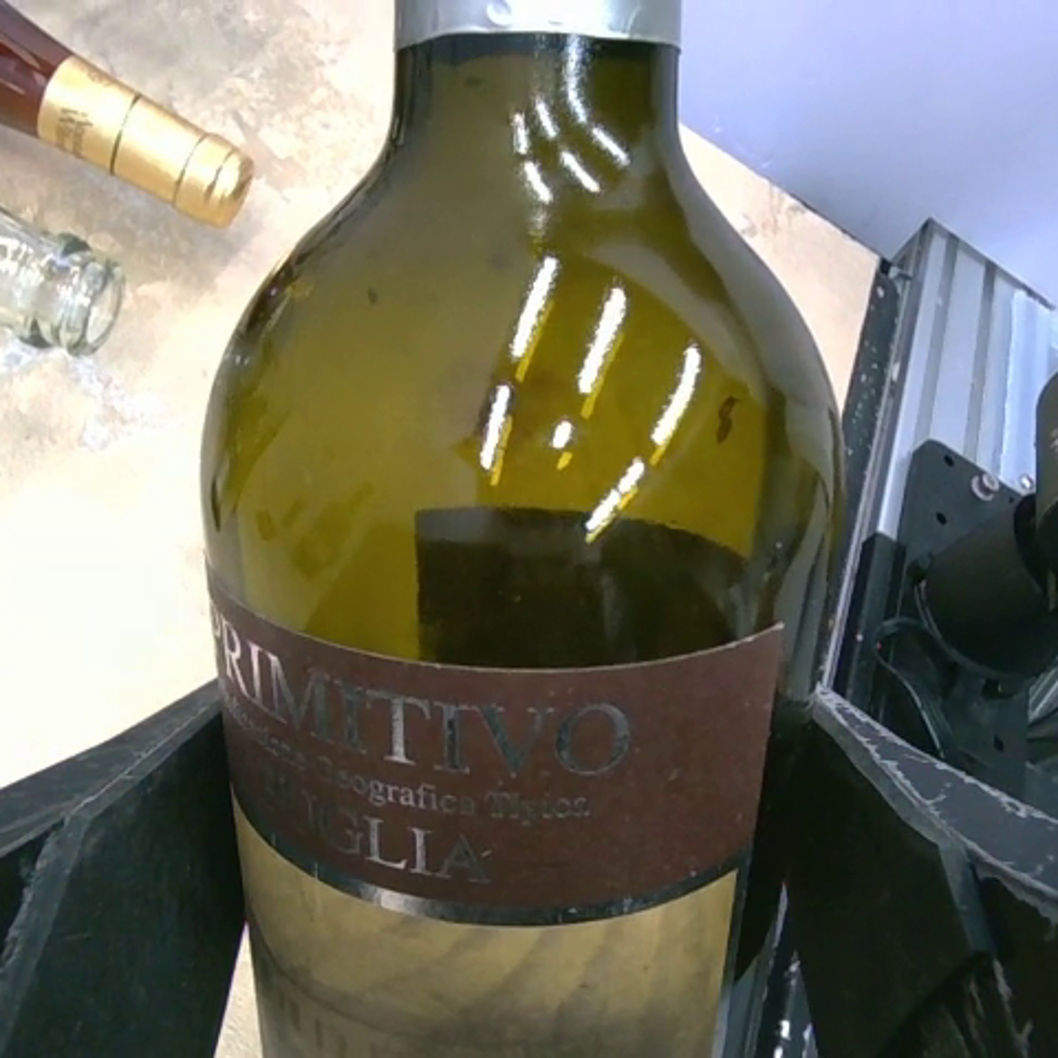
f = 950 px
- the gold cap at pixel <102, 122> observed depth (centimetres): 30.6
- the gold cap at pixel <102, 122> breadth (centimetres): 2.8
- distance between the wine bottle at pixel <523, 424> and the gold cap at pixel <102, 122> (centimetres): 29.2
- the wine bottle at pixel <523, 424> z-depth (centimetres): 8.6
